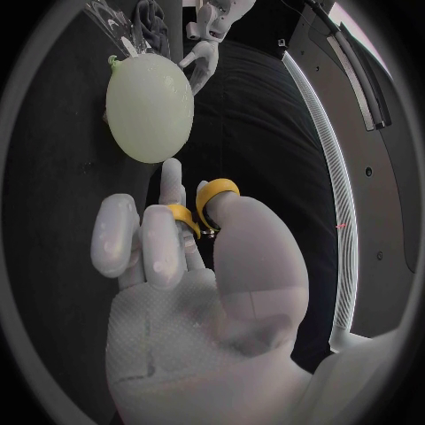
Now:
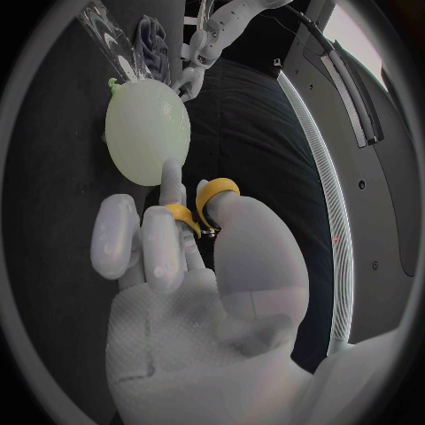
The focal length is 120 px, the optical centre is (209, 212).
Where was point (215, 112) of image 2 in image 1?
[218, 93]
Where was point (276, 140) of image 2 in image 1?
[282, 121]
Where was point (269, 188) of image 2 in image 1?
[275, 169]
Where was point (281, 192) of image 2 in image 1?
[286, 174]
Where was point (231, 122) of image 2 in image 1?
[235, 103]
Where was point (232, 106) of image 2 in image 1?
[236, 87]
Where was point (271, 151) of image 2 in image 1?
[276, 133]
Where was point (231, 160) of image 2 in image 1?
[236, 141]
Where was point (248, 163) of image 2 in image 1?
[253, 144]
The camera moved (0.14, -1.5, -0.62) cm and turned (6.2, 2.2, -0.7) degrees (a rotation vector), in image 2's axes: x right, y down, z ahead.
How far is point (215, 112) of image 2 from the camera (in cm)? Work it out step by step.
In image 1: (218, 93)
Lens distortion: too large to triangulate
Estimated depth ≈ 100.5 cm
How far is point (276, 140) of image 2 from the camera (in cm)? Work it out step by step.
In image 1: (282, 121)
Lens distortion: too large to triangulate
Estimated depth ≈ 108.0 cm
